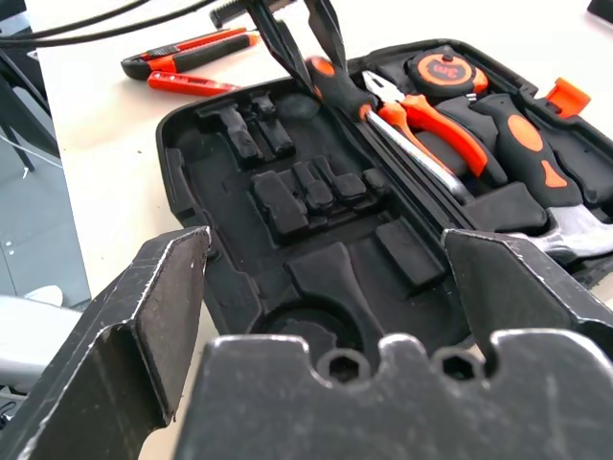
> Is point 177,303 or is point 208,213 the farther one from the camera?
Point 208,213 is further.
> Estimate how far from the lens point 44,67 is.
40.9 centimetres, roughly.
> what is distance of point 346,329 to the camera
19.9 centimetres or so.
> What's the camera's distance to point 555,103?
Point 555,103 sits about 29.2 centimetres away.
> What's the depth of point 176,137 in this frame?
Roughly 29.6 centimetres from the viewpoint.
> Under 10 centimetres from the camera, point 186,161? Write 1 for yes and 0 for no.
0
